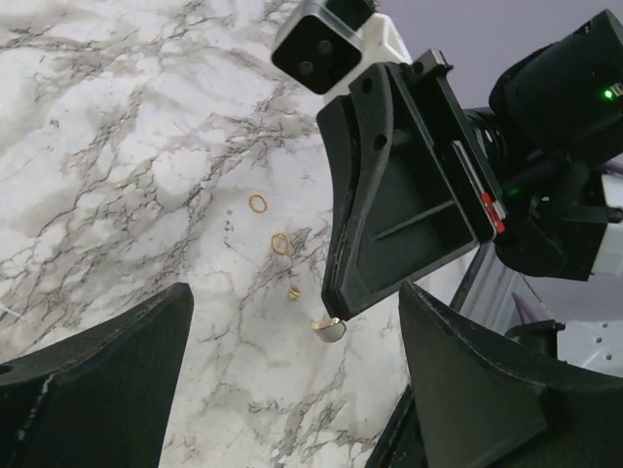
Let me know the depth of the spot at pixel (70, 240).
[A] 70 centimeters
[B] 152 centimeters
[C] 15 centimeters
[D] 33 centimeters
D
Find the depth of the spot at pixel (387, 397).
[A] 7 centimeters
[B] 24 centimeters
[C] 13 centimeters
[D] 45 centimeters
D
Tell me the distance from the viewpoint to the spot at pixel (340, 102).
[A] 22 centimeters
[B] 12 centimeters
A
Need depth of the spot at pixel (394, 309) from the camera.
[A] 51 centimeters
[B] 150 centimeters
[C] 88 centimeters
A
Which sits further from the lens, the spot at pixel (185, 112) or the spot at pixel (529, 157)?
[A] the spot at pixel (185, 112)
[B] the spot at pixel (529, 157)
A
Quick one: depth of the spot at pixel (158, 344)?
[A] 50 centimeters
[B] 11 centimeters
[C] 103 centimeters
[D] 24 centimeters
B
